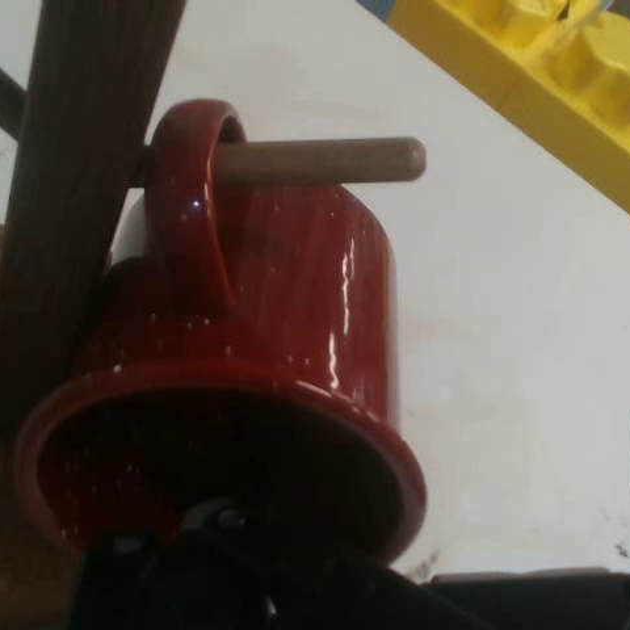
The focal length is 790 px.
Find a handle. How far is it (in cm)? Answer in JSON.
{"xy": [183, 230], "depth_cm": 16.6}
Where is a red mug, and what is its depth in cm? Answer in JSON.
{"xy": [235, 377], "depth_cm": 16.4}
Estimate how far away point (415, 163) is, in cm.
16.3
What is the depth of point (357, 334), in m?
0.190
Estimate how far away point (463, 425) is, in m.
0.357
